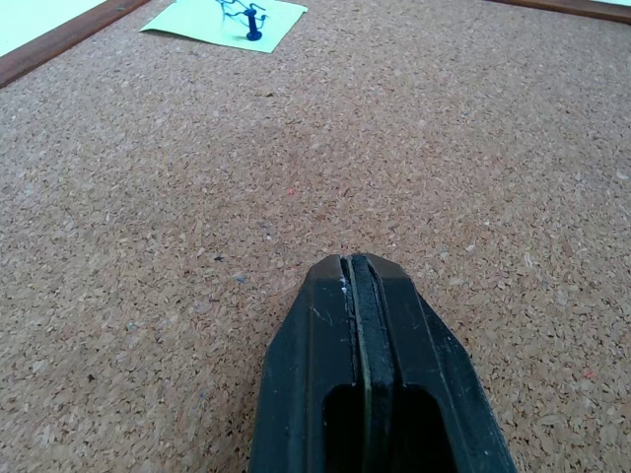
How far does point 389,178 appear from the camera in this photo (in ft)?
0.443

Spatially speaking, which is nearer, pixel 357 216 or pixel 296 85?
pixel 357 216

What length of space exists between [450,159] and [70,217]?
0.428 feet

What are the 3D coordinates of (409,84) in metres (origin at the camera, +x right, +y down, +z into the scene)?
(0.042, -0.069, 0.173)

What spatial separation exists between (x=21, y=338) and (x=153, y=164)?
68 millimetres

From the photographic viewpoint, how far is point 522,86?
0.173 metres

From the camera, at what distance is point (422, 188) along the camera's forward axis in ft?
0.433

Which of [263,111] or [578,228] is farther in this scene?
[263,111]

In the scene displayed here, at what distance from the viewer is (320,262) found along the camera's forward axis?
0.321ft

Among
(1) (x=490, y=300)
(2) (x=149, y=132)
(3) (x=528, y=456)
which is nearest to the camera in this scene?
(3) (x=528, y=456)

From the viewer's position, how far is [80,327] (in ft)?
0.327

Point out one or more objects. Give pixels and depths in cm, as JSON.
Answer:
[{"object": "blue pushpin", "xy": [254, 30], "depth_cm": 19.7}]

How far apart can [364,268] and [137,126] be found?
0.113m

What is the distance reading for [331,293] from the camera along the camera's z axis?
0.080m

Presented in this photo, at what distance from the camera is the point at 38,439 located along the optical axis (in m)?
0.084

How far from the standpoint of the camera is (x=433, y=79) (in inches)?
6.91

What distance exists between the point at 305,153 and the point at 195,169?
0.039 m

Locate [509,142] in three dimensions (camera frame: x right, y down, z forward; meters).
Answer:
(0.075, -0.037, 0.149)
